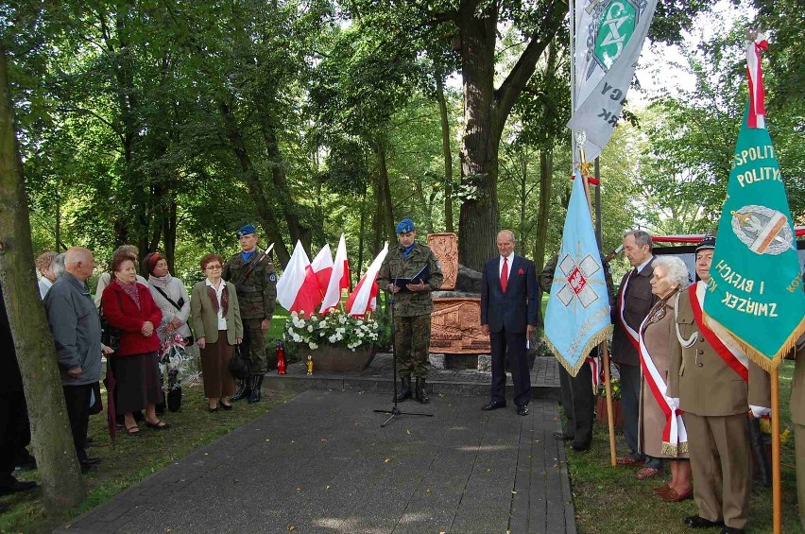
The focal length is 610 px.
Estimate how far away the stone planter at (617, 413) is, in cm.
632.0
